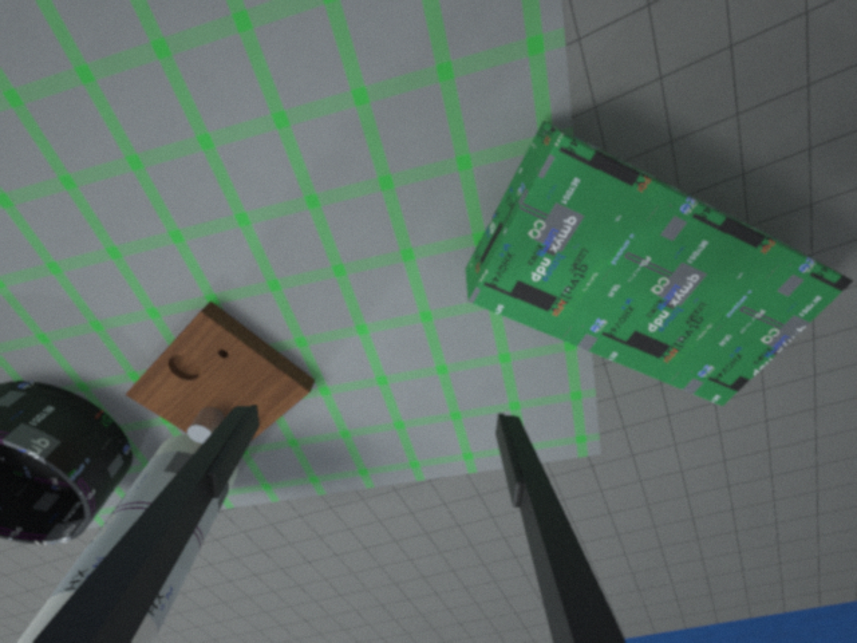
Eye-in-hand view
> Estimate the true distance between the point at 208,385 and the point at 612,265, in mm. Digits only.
230
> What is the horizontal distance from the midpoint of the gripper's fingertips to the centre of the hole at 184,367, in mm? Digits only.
145
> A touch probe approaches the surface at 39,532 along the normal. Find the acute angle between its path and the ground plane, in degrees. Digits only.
0
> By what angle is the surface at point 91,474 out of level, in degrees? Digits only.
89
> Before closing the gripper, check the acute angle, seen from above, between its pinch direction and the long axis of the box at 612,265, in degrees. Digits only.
21
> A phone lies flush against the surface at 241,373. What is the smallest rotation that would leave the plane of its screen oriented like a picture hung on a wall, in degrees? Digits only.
90
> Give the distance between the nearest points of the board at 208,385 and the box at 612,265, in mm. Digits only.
117
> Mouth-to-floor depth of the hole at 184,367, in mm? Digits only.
5
